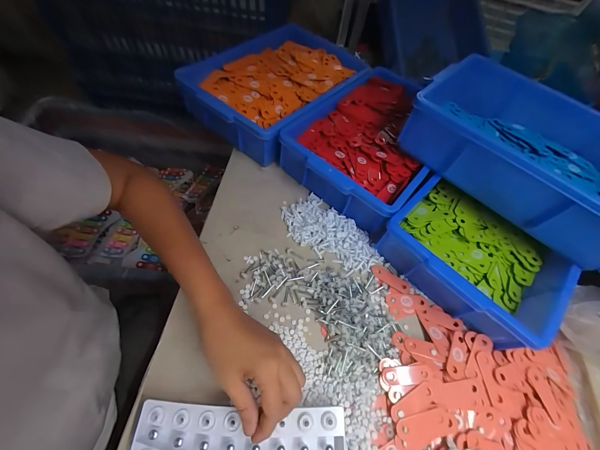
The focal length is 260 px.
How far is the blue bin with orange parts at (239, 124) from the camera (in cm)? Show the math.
Edges: (211, 130), (310, 31)
Actual size ≈ 30.9 cm
Size in pixels = sqrt((310 - 211)^2 + (130 - 31)^2) = 140 px
Depth = focal length * actual size / size in pixels = 260 * 30.9 / 140 = 57.4 cm
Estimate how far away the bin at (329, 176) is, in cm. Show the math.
Edges: (411, 81), (320, 197)
Actual size ≈ 30.0 cm
Size in pixels = sqrt((411 - 320)^2 + (197 - 81)^2) = 147 px
Depth = focal length * actual size / size in pixels = 260 * 30.0 / 147 = 53.1 cm
